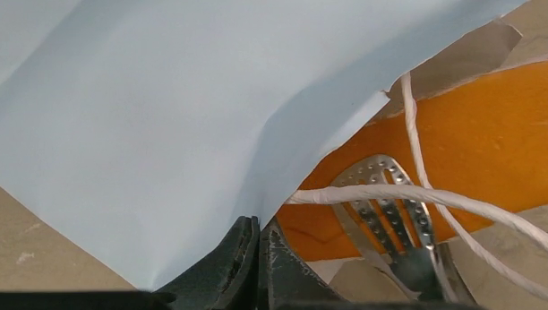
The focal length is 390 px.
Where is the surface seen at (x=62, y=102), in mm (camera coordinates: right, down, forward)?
(-130, -32, 237)

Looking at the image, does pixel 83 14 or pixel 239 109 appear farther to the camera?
pixel 83 14

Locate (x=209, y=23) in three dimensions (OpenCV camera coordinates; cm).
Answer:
(-3.6, -7.3, 21.5)

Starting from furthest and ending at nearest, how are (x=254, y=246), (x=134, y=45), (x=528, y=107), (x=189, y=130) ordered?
1. (x=134, y=45)
2. (x=189, y=130)
3. (x=528, y=107)
4. (x=254, y=246)

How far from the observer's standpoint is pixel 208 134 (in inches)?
7.96

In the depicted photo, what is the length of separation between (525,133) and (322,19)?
4.30 inches

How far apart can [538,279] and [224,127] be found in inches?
14.36

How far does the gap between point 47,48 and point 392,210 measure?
0.228m

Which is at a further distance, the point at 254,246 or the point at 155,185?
the point at 155,185

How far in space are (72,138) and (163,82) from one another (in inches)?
2.65

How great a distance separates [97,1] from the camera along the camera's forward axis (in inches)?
9.41

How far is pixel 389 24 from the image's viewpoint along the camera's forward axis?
18.6cm

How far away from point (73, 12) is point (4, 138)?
0.090 meters

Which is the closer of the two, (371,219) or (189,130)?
(371,219)

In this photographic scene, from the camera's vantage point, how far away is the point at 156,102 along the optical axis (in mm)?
217

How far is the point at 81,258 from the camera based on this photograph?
30.7cm

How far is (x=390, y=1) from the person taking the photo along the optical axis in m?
0.191

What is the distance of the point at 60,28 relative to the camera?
0.243 metres

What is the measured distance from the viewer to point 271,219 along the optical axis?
0.437ft

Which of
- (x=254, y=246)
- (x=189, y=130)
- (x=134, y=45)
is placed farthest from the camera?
(x=134, y=45)

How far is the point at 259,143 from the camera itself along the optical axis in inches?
7.39

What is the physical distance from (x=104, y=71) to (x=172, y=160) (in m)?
0.075

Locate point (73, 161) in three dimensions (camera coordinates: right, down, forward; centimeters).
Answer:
(-11.9, 0.4, 22.9)
